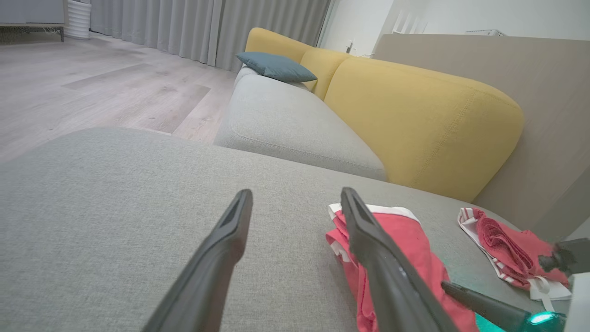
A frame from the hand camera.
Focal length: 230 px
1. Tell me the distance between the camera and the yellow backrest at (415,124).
Roughly 29.3 inches from the viewpoint.
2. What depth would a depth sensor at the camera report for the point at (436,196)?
The point at (436,196) sits about 23.2 inches away.
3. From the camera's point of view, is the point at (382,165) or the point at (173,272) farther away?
Farther: the point at (382,165)
